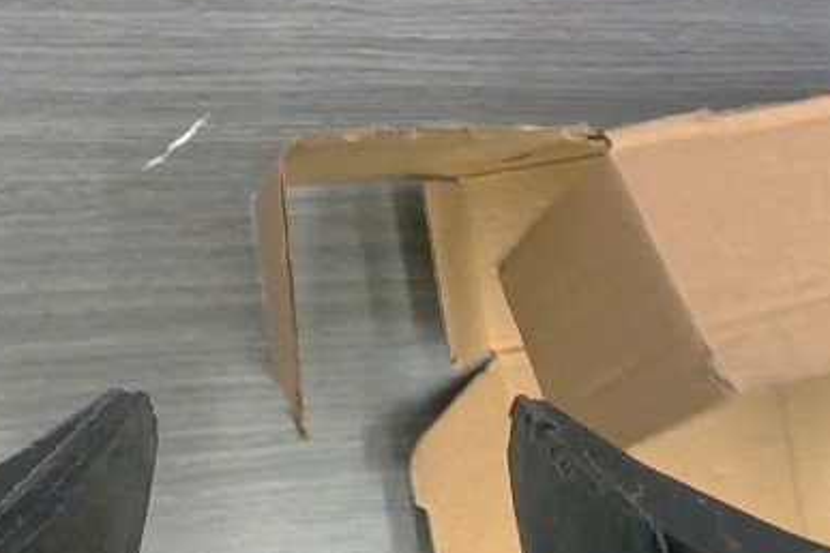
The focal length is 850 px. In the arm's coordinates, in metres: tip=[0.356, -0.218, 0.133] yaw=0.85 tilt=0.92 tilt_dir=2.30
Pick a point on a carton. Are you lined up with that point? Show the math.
Carton: pixel (698, 279)
Spot straight below the gripper: (273, 386)
Error right in the image ≈ 0.070 m
Error up in the image ≈ 0.025 m
Image right, in the arm's axes = (cos(yaw), sin(yaw)) = (cos(0.85), sin(0.85)) = (0.660, 0.751)
Image up, in the arm's axes = (-sin(yaw), cos(yaw)) = (-0.751, 0.660)
Move = error right × image right + error up × image up = 0.070 × (0.660, 0.751) + 0.025 × (-0.751, 0.660) = (0.027, 0.069) m
Target = tip + move = (0.356, -0.218) + (0.027, 0.069) = (0.383, -0.149) m
Distance to move = √(0.027² + 0.069²) = 0.074 m
Lined up (within 0.02 m)? 0.074 ≥ 0.02, so no
